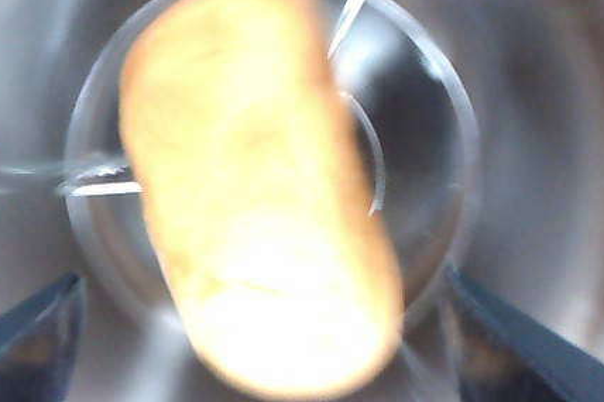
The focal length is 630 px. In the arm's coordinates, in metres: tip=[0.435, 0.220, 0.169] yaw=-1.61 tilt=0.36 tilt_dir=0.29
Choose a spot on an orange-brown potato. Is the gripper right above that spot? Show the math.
Orange-brown potato: pixel (253, 182)
Where the gripper would land: (269, 286)
Error right in the picture ≈ -0.003 m
Error up in the picture ≈ 0.021 m
Picture right, in the arm's axes = (cos(yaw), sin(yaw)) = (cos(-1.61), sin(-1.61)) = (-0.039, -0.999)
Picture up, in the arm's axes = (-sin(yaw), cos(yaw)) = (0.999, -0.039)
Move = error right · picture right + error up · picture up = -0.003 · (-0.039, -0.999) + 0.021 · (0.999, -0.039) = (0.021, 0.002) m
New position = tip + move = (0.435, 0.220) + (0.021, 0.002) = (0.456, 0.222) m
Distance to move = √(0.021² + 0.002²) = 0.021 m
Lined up (within 0.02 m)? 0.021 ≥ 0.02, so no
